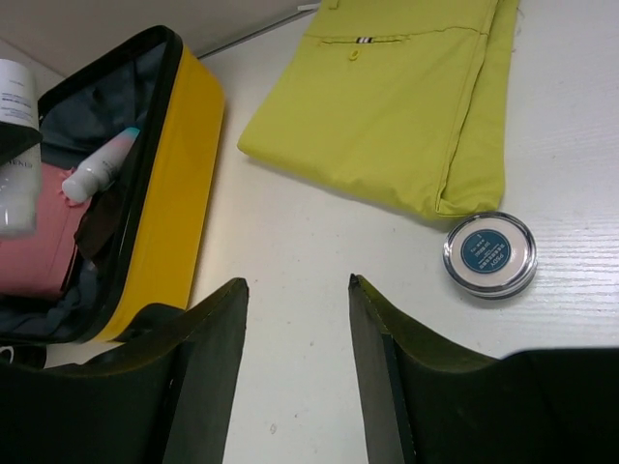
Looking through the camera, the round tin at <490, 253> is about 28 centimeters away.
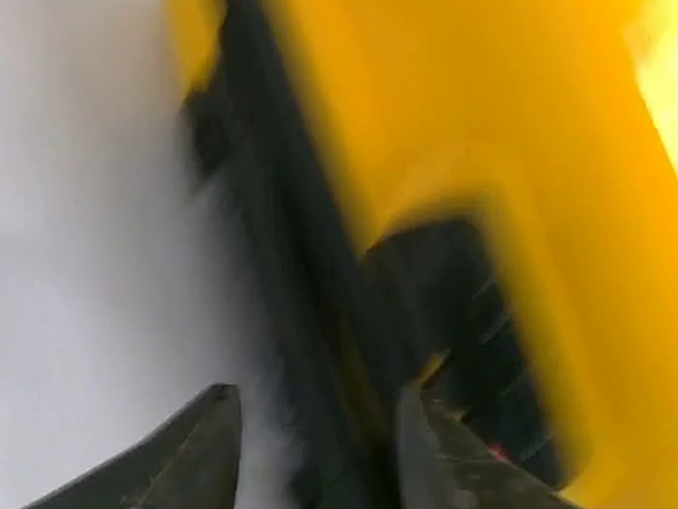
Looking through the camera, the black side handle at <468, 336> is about 20 centimeters away.
